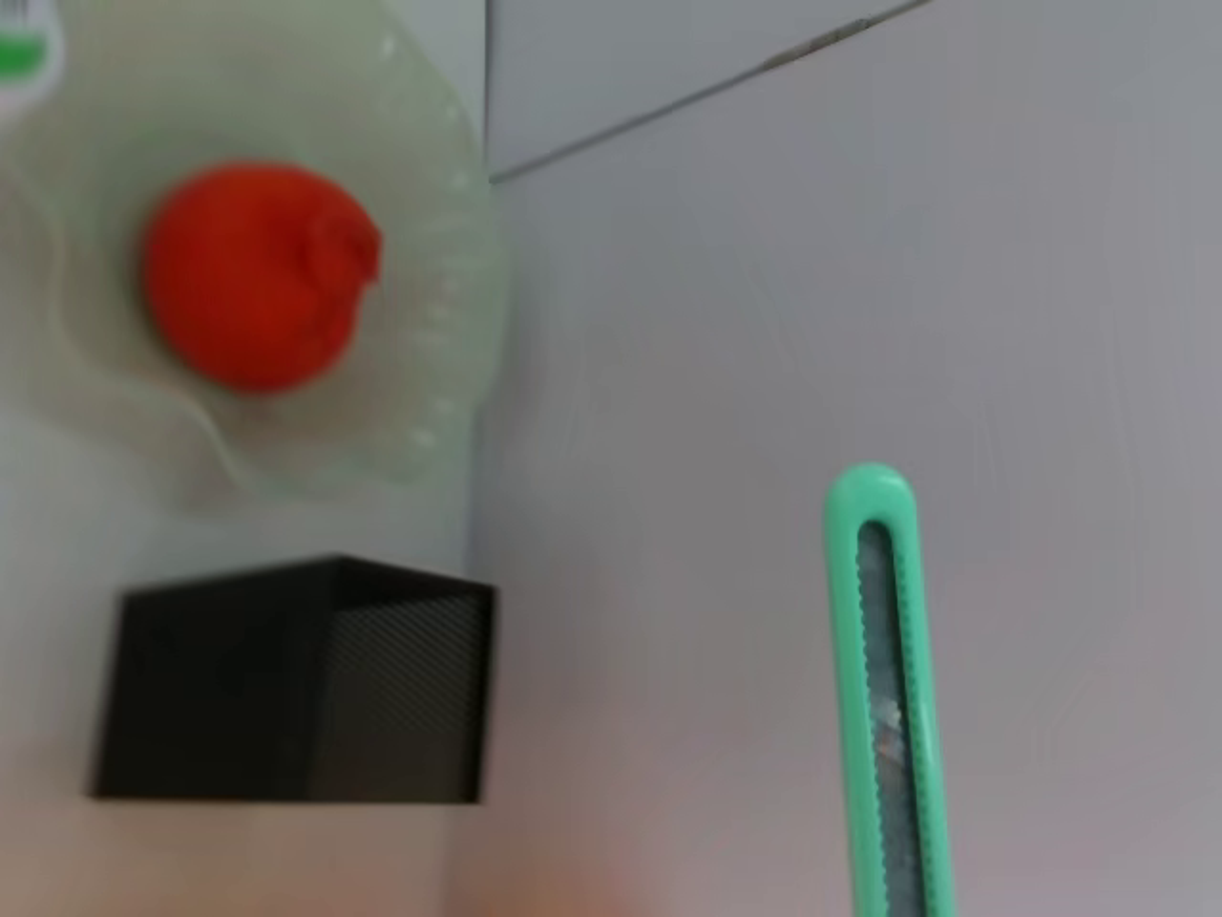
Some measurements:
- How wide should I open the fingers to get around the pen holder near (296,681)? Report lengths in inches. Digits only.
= 3
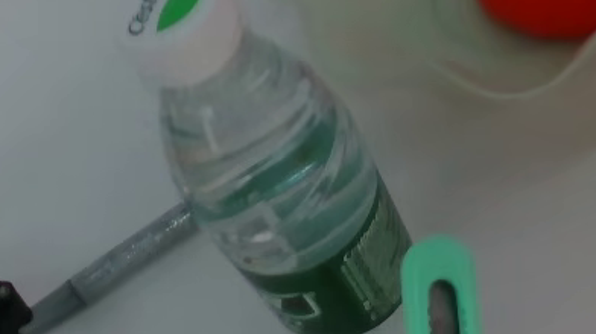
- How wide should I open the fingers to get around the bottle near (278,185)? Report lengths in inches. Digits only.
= 2
